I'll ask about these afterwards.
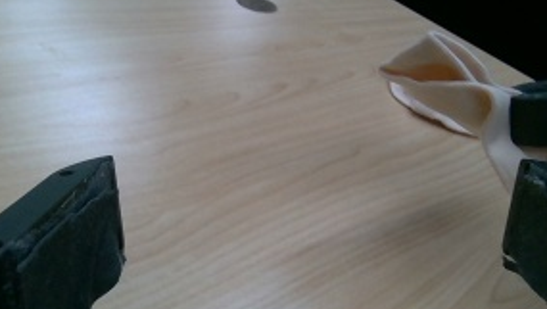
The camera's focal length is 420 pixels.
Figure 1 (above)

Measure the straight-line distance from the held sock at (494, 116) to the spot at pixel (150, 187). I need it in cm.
Straight line: 18.1 centimetres.
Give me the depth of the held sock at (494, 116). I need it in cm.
That's 19.2 centimetres.
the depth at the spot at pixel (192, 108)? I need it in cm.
Around 30.5 centimetres.
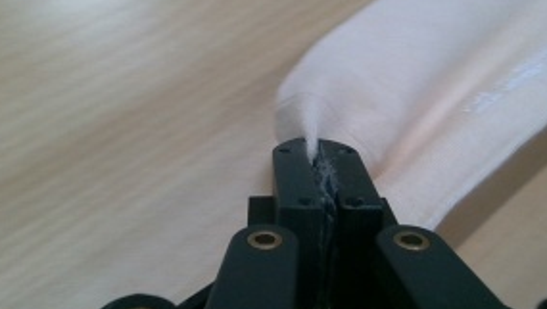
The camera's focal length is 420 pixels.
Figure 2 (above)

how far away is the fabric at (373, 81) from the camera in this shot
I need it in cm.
Around 14.4 centimetres.
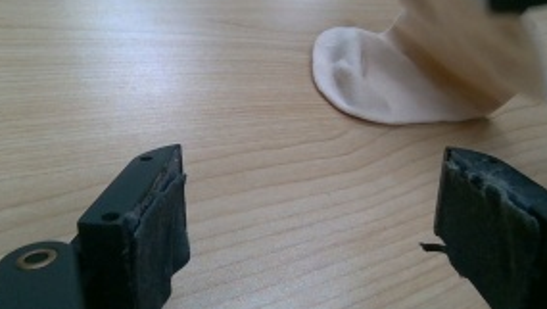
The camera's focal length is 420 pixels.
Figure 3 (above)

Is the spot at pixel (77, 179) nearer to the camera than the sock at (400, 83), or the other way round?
The spot at pixel (77, 179) sits closer.
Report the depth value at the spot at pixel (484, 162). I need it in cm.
It's 9.0 centimetres away.
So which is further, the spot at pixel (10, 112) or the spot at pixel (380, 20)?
The spot at pixel (380, 20), it's more distant.
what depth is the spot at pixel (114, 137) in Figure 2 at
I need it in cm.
14.5 centimetres.
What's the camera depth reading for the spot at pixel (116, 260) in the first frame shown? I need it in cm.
It's 8.8 centimetres away.
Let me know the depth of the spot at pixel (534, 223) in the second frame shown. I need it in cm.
The depth is 14.2 centimetres.
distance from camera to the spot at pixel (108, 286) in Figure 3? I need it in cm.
Depth: 6.7 centimetres.
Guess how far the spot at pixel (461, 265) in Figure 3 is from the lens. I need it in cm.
About 9.2 centimetres from the camera.
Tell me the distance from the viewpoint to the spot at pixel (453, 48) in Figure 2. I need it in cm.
Depth: 16.0 centimetres.
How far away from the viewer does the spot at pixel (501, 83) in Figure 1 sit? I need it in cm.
Somewhere near 48.2 centimetres.
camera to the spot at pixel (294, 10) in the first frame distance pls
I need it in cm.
50.9 centimetres from the camera.
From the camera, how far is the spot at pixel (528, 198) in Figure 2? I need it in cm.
14.6 centimetres, roughly.
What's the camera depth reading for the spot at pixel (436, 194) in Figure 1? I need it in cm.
Somewhere near 29.1 centimetres.
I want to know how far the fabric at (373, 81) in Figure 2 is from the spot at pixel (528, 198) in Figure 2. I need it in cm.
Close to 6.9 centimetres.
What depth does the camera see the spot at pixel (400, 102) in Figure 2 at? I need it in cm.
It's 14.0 centimetres away.
